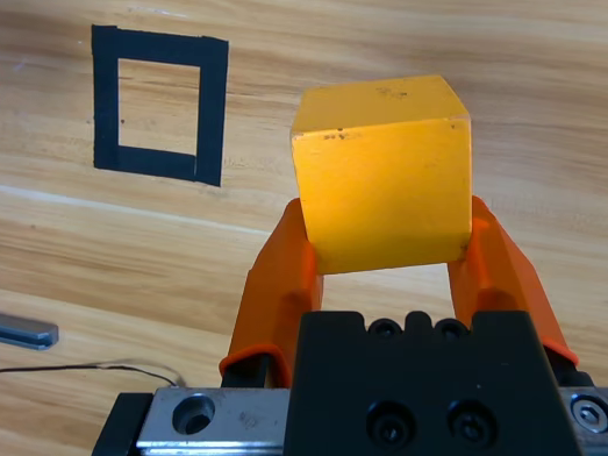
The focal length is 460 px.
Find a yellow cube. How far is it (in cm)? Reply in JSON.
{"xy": [383, 150], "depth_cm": 11.3}
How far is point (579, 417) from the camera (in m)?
0.075
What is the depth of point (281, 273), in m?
0.110
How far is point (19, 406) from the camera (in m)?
0.405
